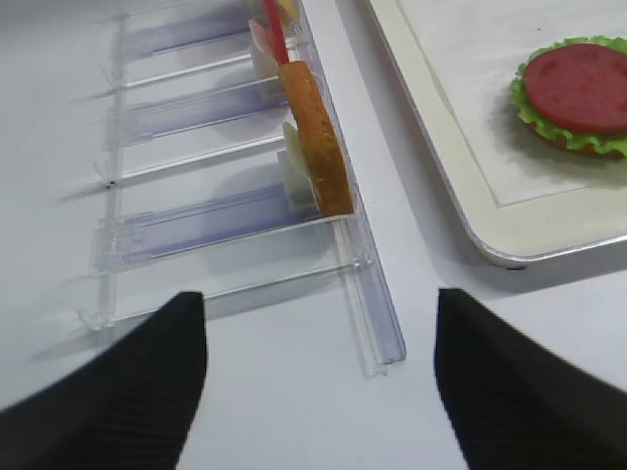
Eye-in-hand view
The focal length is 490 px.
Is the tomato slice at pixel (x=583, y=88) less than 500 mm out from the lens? yes
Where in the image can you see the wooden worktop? I can't tell, because I don't see any wooden worktop.
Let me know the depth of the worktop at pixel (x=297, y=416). The camera is separated from the worktop at pixel (x=297, y=416) by 272 mm.
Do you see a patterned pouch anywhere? no
